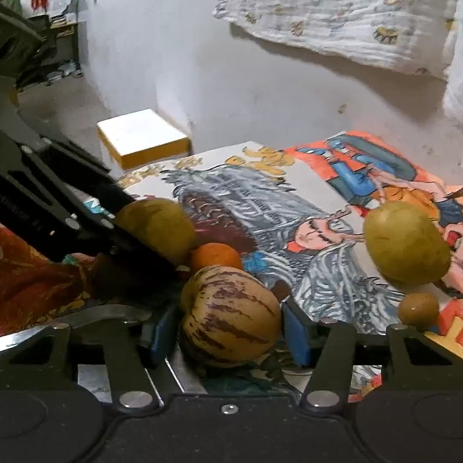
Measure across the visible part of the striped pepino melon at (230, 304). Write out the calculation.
Actual span ~ 4.4 cm
Opposite edges: (230, 266), (231, 367)
Span in the image = sqrt((231 - 230)**2 + (367 - 266)**2) = 101 px
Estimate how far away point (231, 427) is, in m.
0.049
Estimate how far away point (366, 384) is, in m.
0.153
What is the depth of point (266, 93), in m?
0.559
